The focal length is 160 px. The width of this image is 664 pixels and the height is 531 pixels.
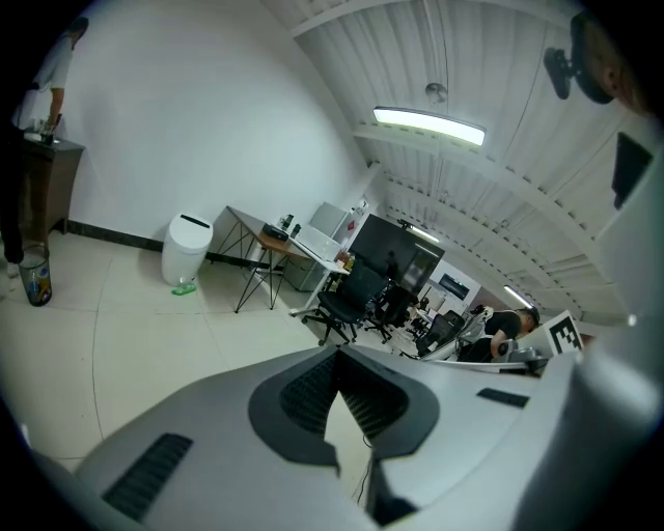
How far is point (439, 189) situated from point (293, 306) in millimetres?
3206

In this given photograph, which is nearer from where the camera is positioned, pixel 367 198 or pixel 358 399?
pixel 358 399

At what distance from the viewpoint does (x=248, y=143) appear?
127.5cm

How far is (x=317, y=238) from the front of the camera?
181.8cm

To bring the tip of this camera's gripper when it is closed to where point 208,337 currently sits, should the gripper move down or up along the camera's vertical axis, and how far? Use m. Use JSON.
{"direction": "down", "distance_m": 0.448}

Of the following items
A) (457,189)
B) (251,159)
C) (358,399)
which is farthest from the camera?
(457,189)

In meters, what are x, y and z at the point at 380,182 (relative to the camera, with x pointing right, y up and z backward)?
(0.976, 1.899, -3.170)

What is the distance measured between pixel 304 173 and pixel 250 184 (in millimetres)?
789

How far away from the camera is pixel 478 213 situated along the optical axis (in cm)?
219.6

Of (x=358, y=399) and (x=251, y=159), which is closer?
(x=358, y=399)

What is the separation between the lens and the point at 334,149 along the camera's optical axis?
83.16 inches

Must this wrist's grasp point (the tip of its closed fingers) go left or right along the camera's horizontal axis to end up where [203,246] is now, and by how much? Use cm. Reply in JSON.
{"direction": "left", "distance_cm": 107.9}

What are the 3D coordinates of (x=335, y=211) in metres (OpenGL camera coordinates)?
(-0.007, 0.882, -2.367)

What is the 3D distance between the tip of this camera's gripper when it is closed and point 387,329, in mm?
3421

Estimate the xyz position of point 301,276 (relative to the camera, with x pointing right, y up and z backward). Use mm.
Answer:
(-550, -140, -2462)

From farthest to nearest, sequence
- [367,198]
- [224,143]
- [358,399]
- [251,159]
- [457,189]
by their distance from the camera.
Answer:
1. [367,198]
2. [457,189]
3. [251,159]
4. [224,143]
5. [358,399]

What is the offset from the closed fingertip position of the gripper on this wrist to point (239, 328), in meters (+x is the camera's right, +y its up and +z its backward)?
(-0.829, -0.462, -1.056)

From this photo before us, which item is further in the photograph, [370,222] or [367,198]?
[367,198]

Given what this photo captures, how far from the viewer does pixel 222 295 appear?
135.7 cm

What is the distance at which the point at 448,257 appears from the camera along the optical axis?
167.35 inches

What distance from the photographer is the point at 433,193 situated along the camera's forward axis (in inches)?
96.00

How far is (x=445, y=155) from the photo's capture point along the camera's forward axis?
58.05 inches

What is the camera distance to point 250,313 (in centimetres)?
141.2

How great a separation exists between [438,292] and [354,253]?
447.0cm

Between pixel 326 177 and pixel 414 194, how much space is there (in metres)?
2.000

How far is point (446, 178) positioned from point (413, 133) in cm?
94.3

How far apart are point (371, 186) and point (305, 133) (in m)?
1.783
